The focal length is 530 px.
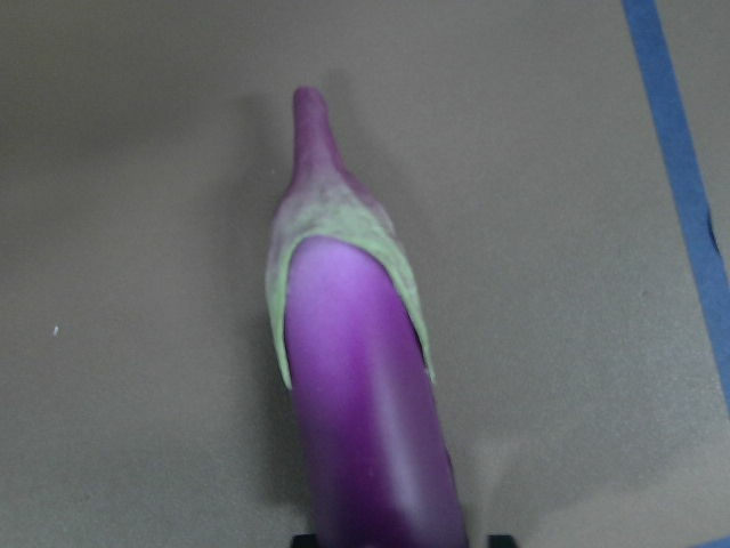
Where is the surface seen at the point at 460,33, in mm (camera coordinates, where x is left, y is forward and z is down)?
(-29, 162, -74)

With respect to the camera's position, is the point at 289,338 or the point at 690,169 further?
the point at 690,169

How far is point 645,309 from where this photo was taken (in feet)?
0.537

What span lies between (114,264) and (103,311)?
0.015 m

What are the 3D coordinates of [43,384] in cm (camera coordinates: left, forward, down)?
(9.9, 16.3, 3.3)

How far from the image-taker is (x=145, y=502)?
16.3 centimetres

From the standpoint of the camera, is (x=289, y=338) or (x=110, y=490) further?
(x=110, y=490)

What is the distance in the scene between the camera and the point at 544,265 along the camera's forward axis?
0.163 meters

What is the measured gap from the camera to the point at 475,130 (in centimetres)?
16.3

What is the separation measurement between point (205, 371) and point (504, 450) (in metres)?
0.095

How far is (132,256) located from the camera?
6.39 inches

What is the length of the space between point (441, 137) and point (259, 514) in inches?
5.06

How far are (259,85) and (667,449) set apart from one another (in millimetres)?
170

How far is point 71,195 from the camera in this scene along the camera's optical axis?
0.533 feet

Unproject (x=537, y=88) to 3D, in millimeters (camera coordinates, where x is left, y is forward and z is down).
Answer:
(-53, 163, -58)

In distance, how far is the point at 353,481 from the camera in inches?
5.11

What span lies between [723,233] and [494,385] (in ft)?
0.280

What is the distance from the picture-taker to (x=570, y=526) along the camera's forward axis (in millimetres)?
163

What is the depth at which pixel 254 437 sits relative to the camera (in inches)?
6.41

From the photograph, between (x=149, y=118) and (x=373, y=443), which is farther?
(x=149, y=118)

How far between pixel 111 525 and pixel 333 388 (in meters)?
0.091
